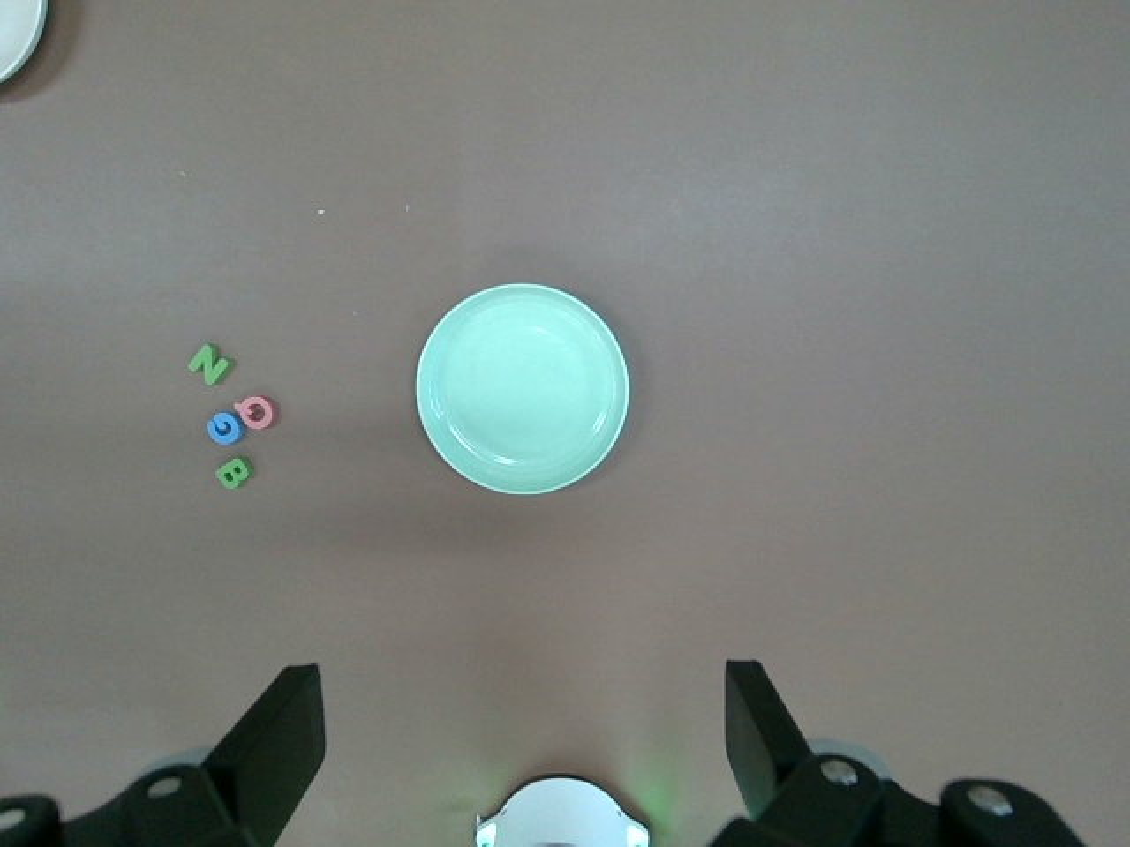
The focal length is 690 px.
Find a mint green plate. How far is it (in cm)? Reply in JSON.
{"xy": [523, 371], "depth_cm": 65.4}
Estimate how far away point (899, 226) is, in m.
0.623
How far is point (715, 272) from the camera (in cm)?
63.6
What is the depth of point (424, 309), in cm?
65.1
